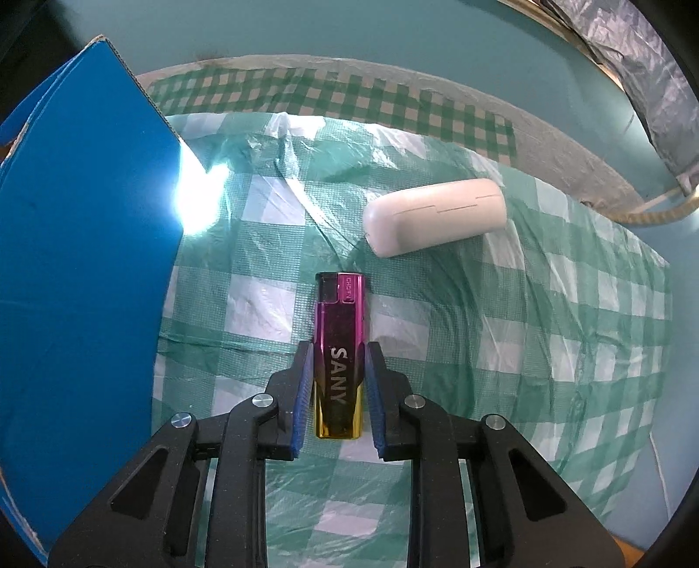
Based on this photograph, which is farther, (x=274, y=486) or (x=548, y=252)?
(x=548, y=252)

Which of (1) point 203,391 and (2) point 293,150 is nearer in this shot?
(1) point 203,391

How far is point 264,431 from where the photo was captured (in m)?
0.067

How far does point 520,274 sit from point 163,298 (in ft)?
0.677

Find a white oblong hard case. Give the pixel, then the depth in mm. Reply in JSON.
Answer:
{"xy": [435, 223], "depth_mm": 104}

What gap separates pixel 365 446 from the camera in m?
0.119

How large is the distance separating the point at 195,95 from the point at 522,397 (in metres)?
0.908

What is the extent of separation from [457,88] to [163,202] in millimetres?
711

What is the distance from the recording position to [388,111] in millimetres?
532

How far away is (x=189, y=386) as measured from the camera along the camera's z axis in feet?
0.402

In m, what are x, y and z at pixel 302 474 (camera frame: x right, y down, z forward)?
(-0.019, 0.102, 0.116)

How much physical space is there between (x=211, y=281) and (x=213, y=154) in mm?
82

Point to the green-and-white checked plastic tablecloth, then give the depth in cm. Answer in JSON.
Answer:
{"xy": [546, 350], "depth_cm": 12.6}

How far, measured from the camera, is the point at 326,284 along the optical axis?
11.9cm

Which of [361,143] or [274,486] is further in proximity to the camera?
[361,143]

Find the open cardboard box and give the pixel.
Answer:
(83, 271)

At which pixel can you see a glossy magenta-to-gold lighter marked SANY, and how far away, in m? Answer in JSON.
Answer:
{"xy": [340, 354], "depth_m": 0.109}

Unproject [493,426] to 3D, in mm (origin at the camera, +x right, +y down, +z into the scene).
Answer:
(45, 41, 60)

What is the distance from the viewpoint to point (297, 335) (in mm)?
128

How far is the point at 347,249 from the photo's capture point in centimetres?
13.5

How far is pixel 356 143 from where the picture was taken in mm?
144
